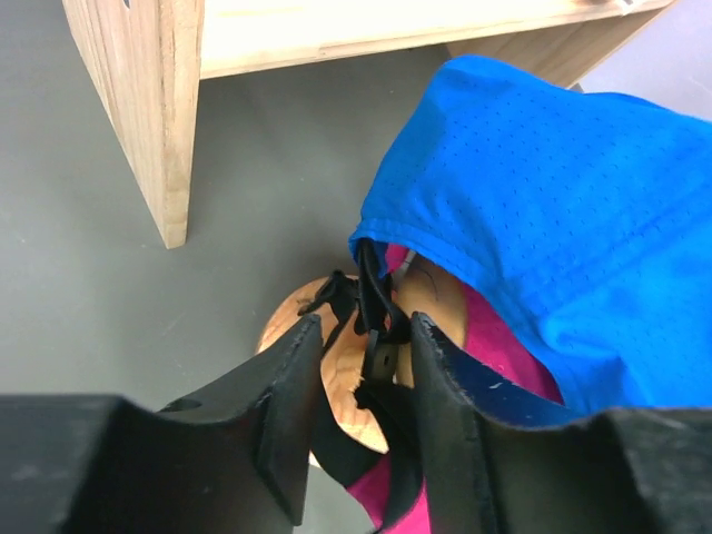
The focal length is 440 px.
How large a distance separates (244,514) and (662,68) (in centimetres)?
68.7

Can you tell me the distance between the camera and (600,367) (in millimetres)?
121

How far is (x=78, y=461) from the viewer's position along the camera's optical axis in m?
0.031

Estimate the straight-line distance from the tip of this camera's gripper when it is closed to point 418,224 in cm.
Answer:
3.9

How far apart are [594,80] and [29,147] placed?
2.199 ft

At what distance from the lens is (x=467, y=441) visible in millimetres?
60

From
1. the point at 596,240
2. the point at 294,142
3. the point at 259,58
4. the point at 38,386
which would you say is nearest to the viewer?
the point at 596,240

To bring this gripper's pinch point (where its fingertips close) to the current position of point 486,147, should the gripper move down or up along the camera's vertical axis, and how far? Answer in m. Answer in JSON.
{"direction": "up", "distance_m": 0.055}

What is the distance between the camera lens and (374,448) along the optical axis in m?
0.149

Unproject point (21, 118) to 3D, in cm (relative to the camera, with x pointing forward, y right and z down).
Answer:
(32.1, -25.4, -11.1)

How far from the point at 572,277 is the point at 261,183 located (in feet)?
1.023

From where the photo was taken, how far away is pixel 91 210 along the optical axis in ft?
1.059

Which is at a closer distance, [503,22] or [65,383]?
[503,22]

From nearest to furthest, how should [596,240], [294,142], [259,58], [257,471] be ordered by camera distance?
[257,471], [596,240], [259,58], [294,142]

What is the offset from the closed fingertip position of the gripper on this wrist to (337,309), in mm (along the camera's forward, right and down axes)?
(32, -11, -2)

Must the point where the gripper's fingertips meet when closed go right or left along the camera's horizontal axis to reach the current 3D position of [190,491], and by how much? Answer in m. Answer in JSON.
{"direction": "left", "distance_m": 0.020}

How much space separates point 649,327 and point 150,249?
1.061 ft

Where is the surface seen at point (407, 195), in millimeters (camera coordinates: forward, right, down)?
(137, 14, -23)

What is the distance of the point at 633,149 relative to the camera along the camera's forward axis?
117 millimetres

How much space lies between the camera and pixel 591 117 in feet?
0.406

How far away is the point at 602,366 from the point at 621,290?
0.88 inches

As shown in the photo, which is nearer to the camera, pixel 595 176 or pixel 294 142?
pixel 595 176

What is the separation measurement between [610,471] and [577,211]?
0.099 m

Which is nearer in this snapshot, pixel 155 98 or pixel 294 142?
pixel 155 98

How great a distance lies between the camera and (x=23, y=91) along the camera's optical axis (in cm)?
32.7

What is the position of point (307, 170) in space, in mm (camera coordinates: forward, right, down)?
(403, -50, -90)

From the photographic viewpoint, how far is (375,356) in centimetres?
15.1
